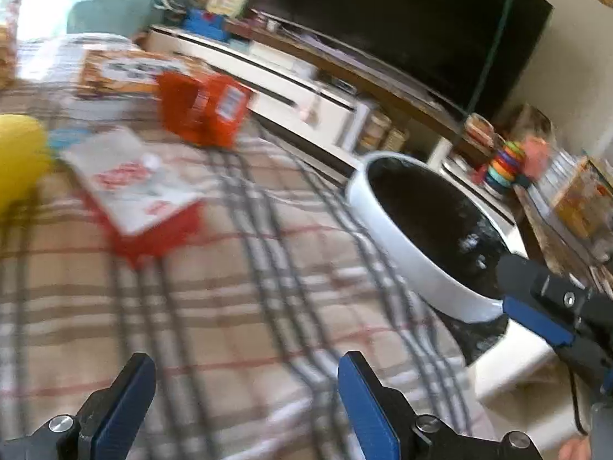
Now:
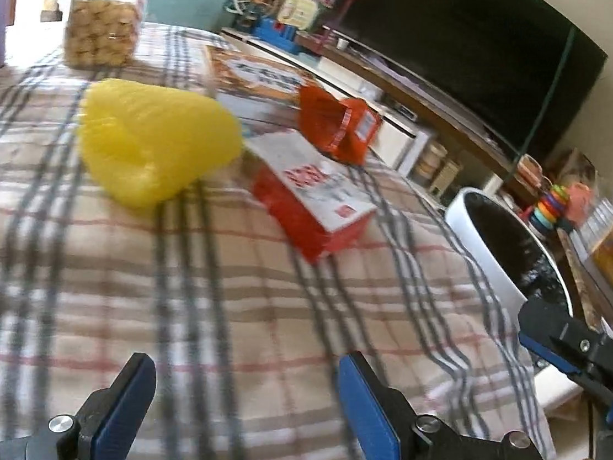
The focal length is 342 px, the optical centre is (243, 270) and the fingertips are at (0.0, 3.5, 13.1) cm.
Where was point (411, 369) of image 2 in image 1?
[250, 385]
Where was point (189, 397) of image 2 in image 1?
out of view
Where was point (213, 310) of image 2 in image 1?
[15, 335]
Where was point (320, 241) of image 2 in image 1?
[125, 246]
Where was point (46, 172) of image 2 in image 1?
out of view
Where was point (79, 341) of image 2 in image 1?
out of view
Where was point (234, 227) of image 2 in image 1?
[50, 244]
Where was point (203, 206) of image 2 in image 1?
[28, 226]
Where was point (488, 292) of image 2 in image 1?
[387, 274]
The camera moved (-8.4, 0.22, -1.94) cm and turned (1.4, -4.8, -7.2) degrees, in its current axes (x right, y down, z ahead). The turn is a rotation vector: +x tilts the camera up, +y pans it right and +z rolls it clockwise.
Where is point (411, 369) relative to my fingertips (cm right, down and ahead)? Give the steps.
In image 1: (250, 385)
Lens distortion: too large to triangulate
Estimated depth ≈ 16.9 cm
Right of the camera ≈ 9.4 cm
Down from the camera ≈ 5.5 cm
From the fingertips = (right, down, depth) − fingertips = (9.4, 5.5, 16.9) − (0.0, 3.5, 13.1) = (9.4, 2.0, 3.8) cm
Would the fingertips close on that exact spot? no
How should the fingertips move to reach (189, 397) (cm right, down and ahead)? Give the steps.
In image 1: out of view, so can't triangulate
Estimated depth ≈ 13.0 cm
Right of the camera ≈ -2.2 cm
Down from the camera ≈ 5.1 cm
From the fingertips = (right, down, depth) − fingertips = (-2.2, 5.1, 13.0) − (0.0, 3.5, 13.1) = (-2.2, 1.6, -0.1) cm
Would the fingertips close on that exact spot? maybe
